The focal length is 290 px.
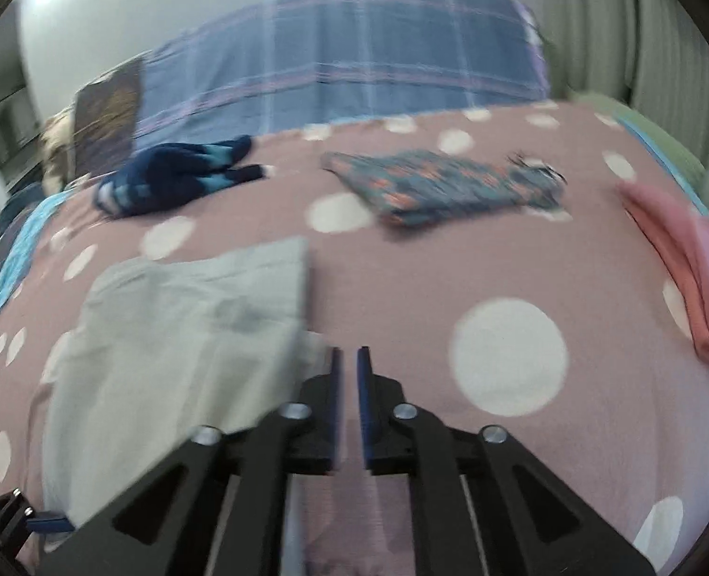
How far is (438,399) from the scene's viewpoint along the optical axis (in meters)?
0.134

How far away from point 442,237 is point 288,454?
185 millimetres

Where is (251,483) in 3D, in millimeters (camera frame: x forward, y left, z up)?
(49, 22, -42)

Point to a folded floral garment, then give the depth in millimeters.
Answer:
[439,188], 228 millimeters

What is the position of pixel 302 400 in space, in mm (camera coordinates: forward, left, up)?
(86, 16, -36)

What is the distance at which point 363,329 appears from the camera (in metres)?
0.169

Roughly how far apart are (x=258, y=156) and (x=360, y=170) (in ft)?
1.349

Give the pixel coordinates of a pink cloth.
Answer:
(675, 255)

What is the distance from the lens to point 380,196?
21.8cm

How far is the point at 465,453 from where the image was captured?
2.57 inches

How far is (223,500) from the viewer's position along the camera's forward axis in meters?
0.053

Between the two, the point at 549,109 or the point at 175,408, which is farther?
the point at 549,109

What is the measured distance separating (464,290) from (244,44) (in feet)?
3.327

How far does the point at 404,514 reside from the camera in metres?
0.101

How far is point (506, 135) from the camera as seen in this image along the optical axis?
1.435 feet

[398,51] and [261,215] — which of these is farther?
[398,51]

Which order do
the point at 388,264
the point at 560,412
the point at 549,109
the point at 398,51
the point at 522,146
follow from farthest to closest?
the point at 398,51 → the point at 549,109 → the point at 522,146 → the point at 388,264 → the point at 560,412

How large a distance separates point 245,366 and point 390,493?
0.343ft

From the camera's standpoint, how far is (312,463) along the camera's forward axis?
0.065m
